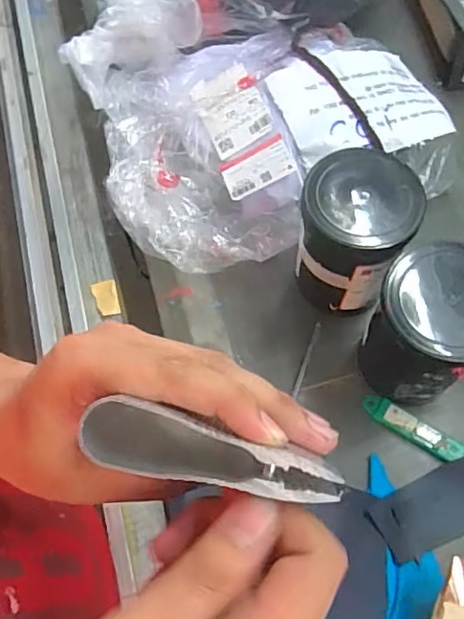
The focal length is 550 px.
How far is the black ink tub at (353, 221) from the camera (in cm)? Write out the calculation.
Endpoints: (360, 148), (360, 313)
Actual size ~ 16.9 cm
Size in the image = 313 - 148 = 165 px
Depth = focal length * actual size / size in the image = 550 * 16.9 / 165 = 56.3 cm
